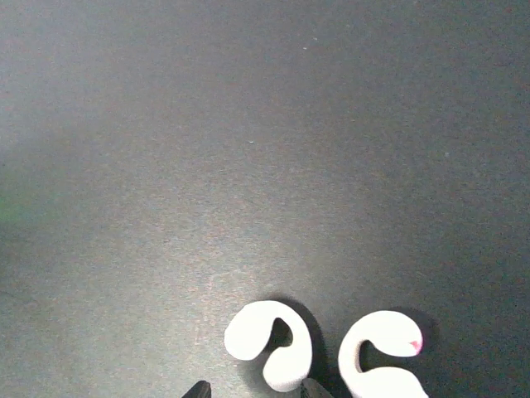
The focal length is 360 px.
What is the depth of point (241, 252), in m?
0.13
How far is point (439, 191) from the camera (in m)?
0.11
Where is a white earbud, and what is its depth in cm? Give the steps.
Pixel: (248, 331)
Edge pixels: (237, 312), (308, 370)
Size in the image = sqrt((308 - 237)^2 + (370 - 312)^2) = 92 px
Real size ≈ 2.8 cm
Depth = focal length * real size / size in the image = 360 * 2.8 / 92 = 11.0 cm
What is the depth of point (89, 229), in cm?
16.0
